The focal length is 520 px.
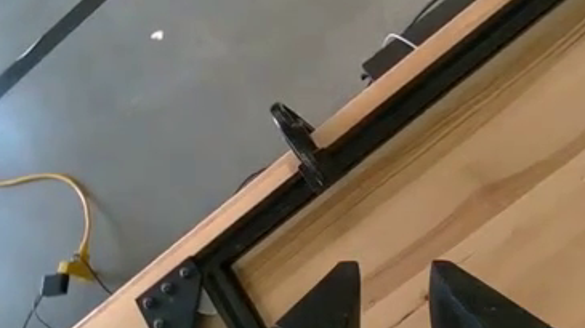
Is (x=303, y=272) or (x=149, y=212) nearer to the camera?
(x=303, y=272)

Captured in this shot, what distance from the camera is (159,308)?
420mm

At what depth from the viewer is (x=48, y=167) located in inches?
68.58

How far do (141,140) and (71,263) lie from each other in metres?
0.403

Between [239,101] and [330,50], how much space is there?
29.6 cm

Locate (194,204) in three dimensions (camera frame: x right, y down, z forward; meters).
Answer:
(-0.268, 0.114, 1.488)

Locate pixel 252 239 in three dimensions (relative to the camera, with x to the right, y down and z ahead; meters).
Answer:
(-0.031, 0.061, 0.419)

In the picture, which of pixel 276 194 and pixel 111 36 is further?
pixel 111 36

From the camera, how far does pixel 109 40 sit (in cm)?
176.1

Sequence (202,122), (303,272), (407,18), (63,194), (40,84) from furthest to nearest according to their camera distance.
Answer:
(40,84) > (63,194) > (202,122) > (407,18) > (303,272)

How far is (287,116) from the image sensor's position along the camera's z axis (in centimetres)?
41.1

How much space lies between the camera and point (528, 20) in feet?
1.216

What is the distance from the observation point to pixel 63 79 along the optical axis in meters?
1.803

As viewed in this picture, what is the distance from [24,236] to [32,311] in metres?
0.240

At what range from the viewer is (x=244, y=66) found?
5.020ft

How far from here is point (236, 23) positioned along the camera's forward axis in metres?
1.576

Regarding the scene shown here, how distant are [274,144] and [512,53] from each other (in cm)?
107.1

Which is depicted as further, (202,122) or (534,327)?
(202,122)

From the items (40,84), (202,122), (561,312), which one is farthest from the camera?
(40,84)

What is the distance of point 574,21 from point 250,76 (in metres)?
1.201

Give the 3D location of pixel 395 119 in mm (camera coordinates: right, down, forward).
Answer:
(79, -34, 395)

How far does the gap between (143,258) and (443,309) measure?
4.952 feet

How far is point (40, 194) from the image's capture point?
172.8 centimetres
